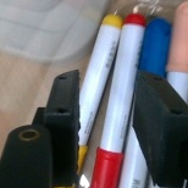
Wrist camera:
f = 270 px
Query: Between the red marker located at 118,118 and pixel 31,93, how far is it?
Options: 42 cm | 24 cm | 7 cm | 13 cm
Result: 7 cm
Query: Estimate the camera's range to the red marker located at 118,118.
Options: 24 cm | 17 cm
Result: 17 cm
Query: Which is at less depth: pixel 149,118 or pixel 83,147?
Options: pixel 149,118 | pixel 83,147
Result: pixel 149,118
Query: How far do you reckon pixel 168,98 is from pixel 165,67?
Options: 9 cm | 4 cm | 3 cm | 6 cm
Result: 9 cm
